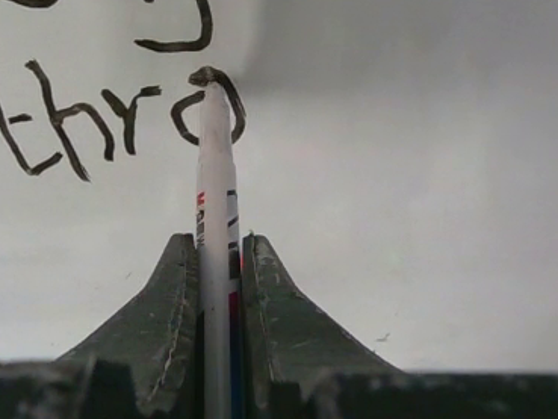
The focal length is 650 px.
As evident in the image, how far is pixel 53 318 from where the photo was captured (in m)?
0.269

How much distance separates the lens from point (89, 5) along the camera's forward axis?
0.537ft

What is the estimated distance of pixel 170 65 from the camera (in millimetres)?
179

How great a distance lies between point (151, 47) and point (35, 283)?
0.123m

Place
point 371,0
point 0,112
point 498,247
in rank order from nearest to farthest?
point 371,0 → point 0,112 → point 498,247

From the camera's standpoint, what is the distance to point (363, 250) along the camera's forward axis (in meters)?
0.240

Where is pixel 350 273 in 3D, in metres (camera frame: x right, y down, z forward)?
(0.026, 0.024, 0.250)

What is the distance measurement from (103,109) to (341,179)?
0.257ft

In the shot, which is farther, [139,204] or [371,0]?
[139,204]

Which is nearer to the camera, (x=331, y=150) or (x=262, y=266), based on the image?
(x=262, y=266)

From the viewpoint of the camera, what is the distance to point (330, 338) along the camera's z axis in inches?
3.44

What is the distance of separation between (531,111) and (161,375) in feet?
0.512

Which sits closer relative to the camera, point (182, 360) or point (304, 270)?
point (182, 360)

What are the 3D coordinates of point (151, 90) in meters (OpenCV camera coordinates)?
(-0.037, -0.035, 0.185)

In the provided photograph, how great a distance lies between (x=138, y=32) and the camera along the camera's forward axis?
170mm

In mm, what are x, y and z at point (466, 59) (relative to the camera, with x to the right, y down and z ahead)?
(51, -41, 180)

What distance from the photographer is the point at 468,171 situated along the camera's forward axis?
0.211m

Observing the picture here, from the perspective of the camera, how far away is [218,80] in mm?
183

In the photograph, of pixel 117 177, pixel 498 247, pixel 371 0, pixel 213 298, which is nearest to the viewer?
pixel 213 298

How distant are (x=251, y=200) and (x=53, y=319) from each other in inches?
4.39

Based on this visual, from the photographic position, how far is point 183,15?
0.167 metres

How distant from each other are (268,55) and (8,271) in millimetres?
140

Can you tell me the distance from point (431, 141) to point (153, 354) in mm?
142
